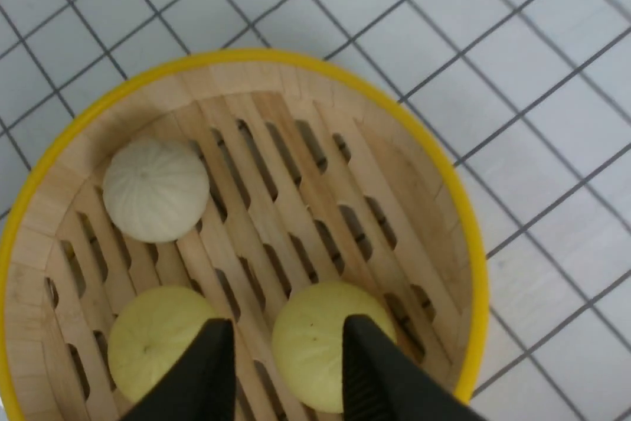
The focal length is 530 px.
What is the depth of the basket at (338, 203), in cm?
24.5
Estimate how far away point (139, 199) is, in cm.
25.0
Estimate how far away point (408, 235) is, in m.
0.26
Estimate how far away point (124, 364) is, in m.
0.24
